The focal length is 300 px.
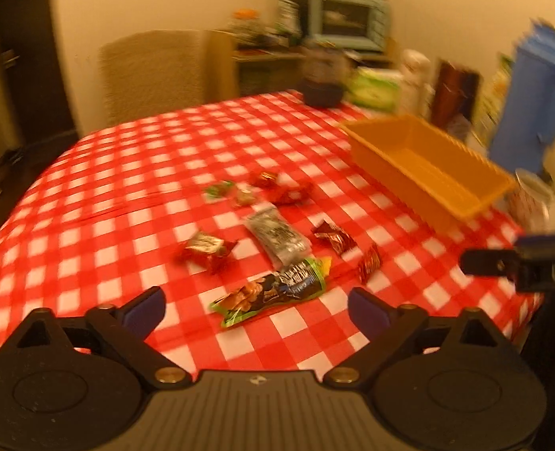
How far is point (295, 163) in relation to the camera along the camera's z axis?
19.40 inches

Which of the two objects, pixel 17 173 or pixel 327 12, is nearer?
pixel 327 12

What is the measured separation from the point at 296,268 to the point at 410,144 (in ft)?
1.356

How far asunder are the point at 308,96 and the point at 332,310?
1.899 ft

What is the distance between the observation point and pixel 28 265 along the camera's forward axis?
295mm

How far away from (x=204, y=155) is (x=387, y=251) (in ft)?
1.141

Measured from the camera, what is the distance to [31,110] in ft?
6.713

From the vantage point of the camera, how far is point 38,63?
1802mm

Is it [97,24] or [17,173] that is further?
[17,173]

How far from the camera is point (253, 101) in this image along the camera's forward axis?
0.737 meters

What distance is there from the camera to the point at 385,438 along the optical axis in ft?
0.136

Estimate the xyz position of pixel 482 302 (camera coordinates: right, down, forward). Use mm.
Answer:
(247, 93, 285)

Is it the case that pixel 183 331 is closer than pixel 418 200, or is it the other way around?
pixel 183 331

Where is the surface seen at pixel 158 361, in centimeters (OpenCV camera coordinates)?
(-2.9, 3.5, 6.5)

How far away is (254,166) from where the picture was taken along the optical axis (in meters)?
0.480

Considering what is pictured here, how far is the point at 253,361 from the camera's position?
0.242 metres

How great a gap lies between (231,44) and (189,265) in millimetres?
998

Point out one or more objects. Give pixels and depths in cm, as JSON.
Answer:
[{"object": "grey packet", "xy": [277, 235], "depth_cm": 33.5}, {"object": "empty orange tray", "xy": [430, 167], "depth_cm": 51.1}, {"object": "green nut packet", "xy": [271, 290], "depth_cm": 27.8}]
